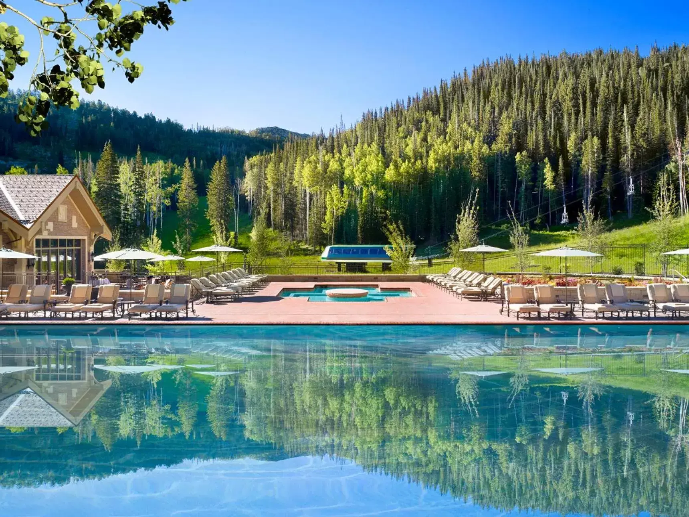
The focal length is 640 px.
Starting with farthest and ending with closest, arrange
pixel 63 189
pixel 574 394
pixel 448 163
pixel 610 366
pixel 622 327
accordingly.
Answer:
pixel 448 163
pixel 63 189
pixel 622 327
pixel 610 366
pixel 574 394

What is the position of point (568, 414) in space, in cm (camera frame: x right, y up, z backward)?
(282, -197, -805)

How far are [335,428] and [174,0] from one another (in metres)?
5.69

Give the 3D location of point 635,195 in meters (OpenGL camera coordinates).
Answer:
(35.36, 7.70, -77.41)

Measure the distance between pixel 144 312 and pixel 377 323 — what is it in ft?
20.4

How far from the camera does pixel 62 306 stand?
57.1 feet

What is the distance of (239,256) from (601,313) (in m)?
45.9

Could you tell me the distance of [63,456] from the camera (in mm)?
6746

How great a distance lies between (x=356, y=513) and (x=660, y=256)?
3045 centimetres

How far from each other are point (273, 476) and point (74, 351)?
8.07 meters

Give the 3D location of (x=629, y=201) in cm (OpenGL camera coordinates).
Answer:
(3388, 677, -7573)

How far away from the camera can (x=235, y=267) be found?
36703 millimetres

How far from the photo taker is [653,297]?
17604 mm

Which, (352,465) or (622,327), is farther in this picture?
(622,327)

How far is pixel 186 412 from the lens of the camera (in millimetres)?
8271

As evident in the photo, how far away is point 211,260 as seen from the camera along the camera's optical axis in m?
28.1

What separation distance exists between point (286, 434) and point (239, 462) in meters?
0.89

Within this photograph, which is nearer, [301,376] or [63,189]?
[301,376]

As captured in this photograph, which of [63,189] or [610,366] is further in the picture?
[63,189]

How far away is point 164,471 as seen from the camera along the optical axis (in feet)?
20.9

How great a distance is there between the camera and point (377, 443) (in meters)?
7.09

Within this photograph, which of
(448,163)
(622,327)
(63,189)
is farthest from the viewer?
(448,163)

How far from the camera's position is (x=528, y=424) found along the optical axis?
25.3 ft
